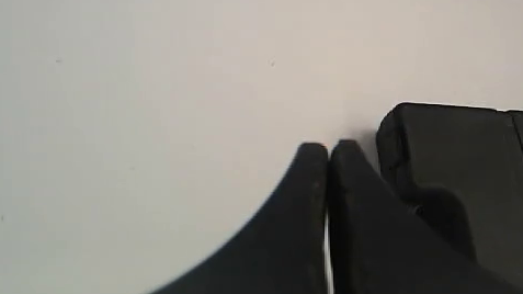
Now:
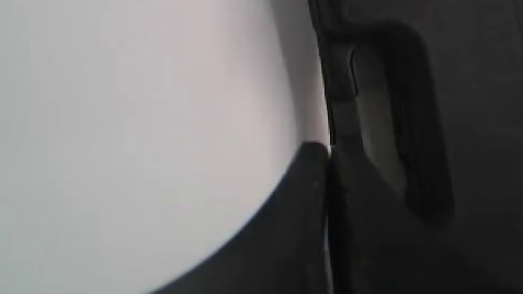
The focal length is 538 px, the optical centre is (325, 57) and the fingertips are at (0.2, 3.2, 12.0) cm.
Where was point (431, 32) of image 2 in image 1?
[468, 199]
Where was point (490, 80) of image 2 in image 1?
[508, 237]
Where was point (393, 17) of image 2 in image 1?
[443, 186]
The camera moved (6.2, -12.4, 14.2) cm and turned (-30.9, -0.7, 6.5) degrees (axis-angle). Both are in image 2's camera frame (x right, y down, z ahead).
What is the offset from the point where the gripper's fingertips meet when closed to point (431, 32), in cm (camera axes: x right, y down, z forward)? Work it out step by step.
In image 1: (468, 199)
Lens distortion: small
Corrected for the turn = (468, 199) rotated by (30.9, 0.7, -6.5) degrees = (476, -116)
Parallax in y = -116 − 32 = -148 px
Pixels from centre = -116 − 57 = -173 px
Depth = (focal length × move down − pixels from centre × move ahead) ÷ parallax = (538 × (-12.4) − (-173) × 14.2) ÷ (-148) = (-6671.2 − (-2456.6)) ÷ (-148) = -4214.6 ÷ (-148) = 28.5 cm
Right of the camera = (x − centre x) × depth ÷ focal length = (431 − 325) × 28.5 ÷ 538 = 5.6 cm
Down from the camera = (y − centre y) × depth ÷ focal length = (32 − 57) × 28.5 ÷ 538 = -1.3 cm
Offset = (right, down, depth) − fingertips = (5.6, -1.3, 28.5) − (0.2, 3.2, 12.0) = (5.4, -4.5, 16.5) cm
Would closing now pinch that exact spot? no
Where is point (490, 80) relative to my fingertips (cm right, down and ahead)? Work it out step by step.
In image 1: (508, 237)
Lens distortion: small
Corrected for the turn = (508, 237) rotated by (30.9, 0.7, -6.5) degrees = (514, -83)
Parallax in y = -83 − 80 = -163 px
Pixels from centre = -83 − 57 = -140 px
Depth = (focal length × move down − pixels from centre × move ahead) ÷ parallax = (538 × (-12.4) − (-140) × 14.2) ÷ (-163) = (-6671.2 − (-1988)) ÷ (-163) = -4683.2 ÷ (-163) = 28.7 cm
Right of the camera = (x − centre x) × depth ÷ focal length = (490 − 325) × 28.7 ÷ 538 = 8.8 cm
Down from the camera = (y − centre y) × depth ÷ focal length = (80 − 57) × 28.7 ÷ 538 = 1.2 cm
Offset = (right, down, depth) − fingertips = (8.8, 1.2, 28.7) − (0.2, 3.2, 12.0) = (8.6, -2.0, 16.7) cm
Would closing now pinch that exact spot? no
